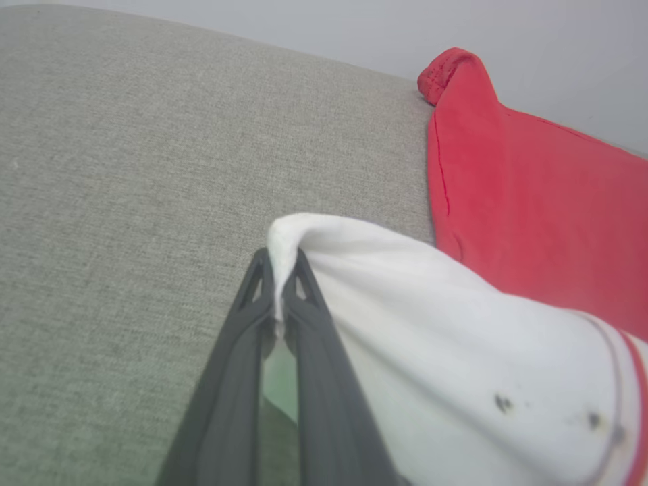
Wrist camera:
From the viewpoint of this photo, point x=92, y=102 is 18.0 centimeters away.
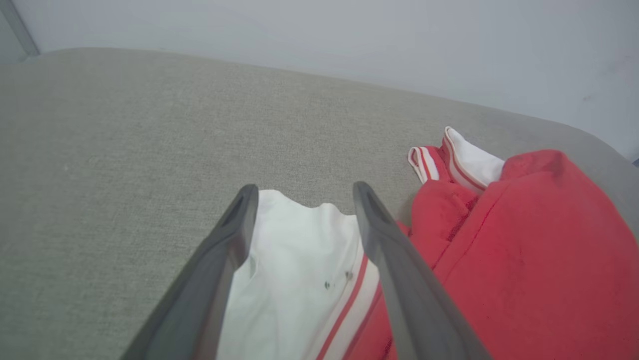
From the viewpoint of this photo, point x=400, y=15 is 48.6 centimeters away.
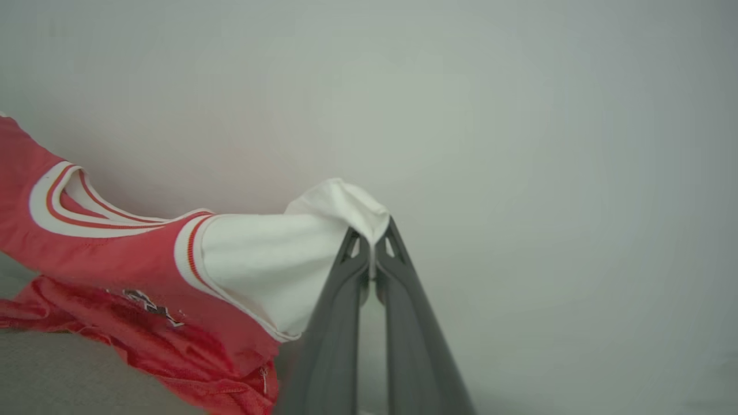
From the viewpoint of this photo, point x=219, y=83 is 21.1 centimeters away.
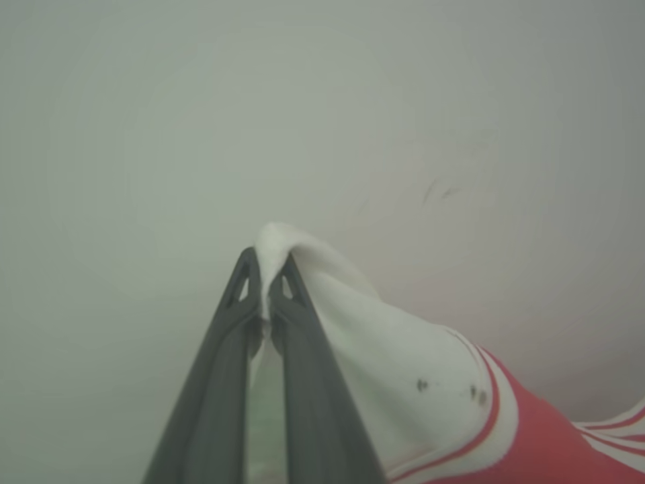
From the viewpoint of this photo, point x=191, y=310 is 20.6 centimeters away.
